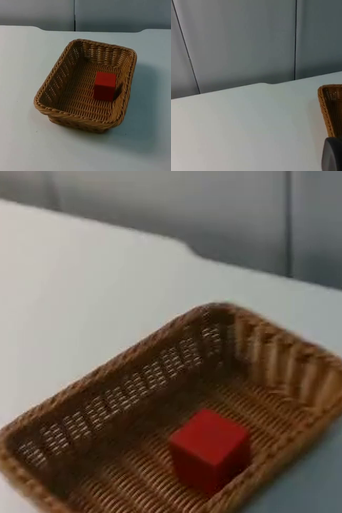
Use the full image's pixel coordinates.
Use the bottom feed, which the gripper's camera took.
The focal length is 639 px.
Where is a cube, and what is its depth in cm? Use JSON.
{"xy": [208, 449], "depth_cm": 51.7}
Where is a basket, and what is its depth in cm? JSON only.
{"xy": [109, 391], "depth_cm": 60.1}
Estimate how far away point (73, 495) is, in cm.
55.9
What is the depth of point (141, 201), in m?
0.918
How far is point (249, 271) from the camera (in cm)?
81.6
